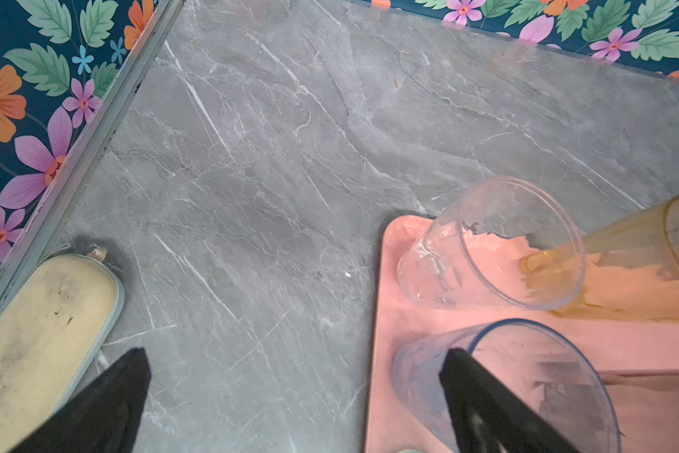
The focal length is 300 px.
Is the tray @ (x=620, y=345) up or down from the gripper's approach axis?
Move the gripper down.
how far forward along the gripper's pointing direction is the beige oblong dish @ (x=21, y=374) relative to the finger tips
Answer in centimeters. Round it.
8 cm in the pointing direction.
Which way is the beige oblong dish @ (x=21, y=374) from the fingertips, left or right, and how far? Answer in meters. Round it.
From here, 0.21 m left.
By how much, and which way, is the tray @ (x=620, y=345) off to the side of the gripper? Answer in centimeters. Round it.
Probably 33 cm right.
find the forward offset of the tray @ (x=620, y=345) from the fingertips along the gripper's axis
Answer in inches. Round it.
Around 6 in forward.
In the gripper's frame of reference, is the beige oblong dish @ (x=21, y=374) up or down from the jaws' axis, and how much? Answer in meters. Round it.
Shift 0.13 m down.
